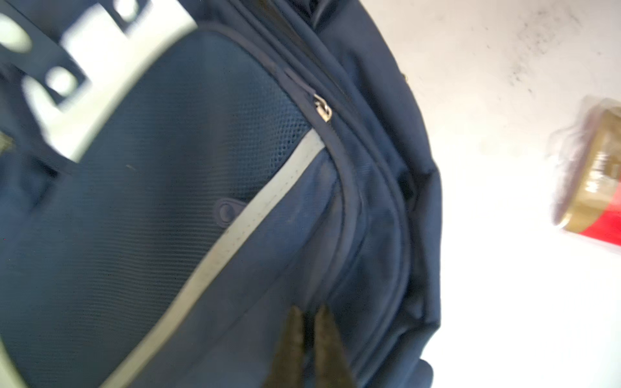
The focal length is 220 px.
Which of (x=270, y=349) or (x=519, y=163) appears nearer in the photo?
(x=270, y=349)

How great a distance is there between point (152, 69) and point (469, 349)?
282 millimetres

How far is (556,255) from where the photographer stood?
0.15 meters

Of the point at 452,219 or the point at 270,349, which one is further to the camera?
the point at 452,219

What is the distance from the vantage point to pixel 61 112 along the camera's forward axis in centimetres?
13.7

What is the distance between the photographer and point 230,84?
0.12 metres

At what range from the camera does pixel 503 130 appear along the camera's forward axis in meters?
0.15

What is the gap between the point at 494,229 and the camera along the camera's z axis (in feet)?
0.51

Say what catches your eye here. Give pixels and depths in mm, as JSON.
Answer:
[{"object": "navy fabric", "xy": [168, 218], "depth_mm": 125}, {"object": "metal zip slider", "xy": [322, 107], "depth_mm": 109}]

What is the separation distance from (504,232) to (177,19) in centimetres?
25.2

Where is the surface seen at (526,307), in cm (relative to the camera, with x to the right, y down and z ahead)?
(15.3, 7.5, 15.2)

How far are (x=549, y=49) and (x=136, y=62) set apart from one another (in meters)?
0.27

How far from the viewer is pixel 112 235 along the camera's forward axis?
133mm

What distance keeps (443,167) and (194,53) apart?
0.18 metres

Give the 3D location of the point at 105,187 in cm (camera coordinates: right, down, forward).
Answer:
(-13.0, -0.4, 13.8)

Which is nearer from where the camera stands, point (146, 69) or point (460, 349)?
point (146, 69)

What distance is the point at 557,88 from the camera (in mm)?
148

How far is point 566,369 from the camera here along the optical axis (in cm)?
14.8
